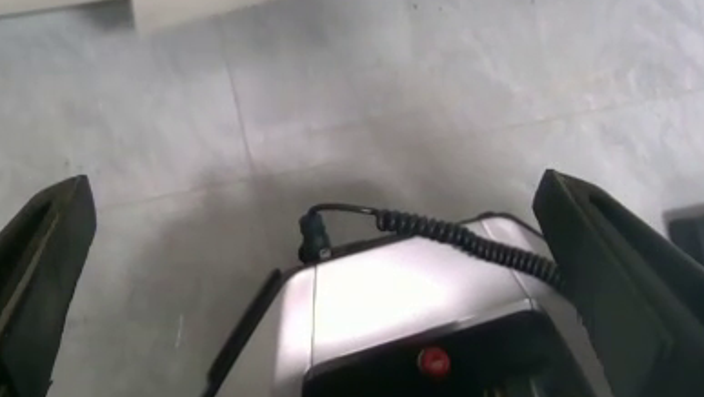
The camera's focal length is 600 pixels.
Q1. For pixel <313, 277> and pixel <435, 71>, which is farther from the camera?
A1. Pixel <435, 71>.

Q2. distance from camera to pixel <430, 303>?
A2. Approx. 57.6 cm.

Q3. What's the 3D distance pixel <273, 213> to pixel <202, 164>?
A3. Approx. 11.4 cm.

